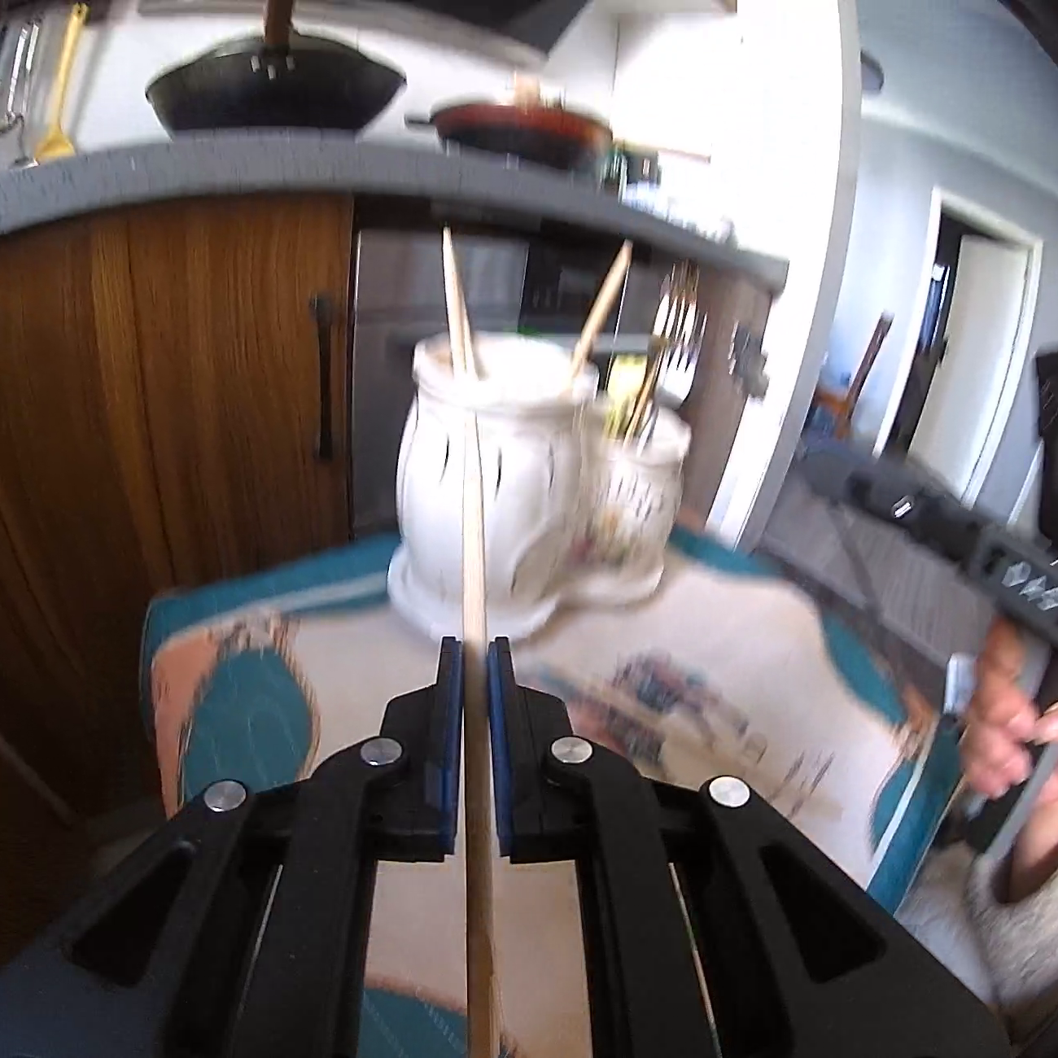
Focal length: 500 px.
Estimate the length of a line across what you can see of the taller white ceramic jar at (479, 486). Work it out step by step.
True size ≈ 8.7 cm
Endpoints: (397, 476), (580, 500)
Size in the image = √((580 - 397)² + (500 - 476)²) = 185 px
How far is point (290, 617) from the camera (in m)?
0.274
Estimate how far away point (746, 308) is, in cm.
87.5
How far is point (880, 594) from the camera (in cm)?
129.6
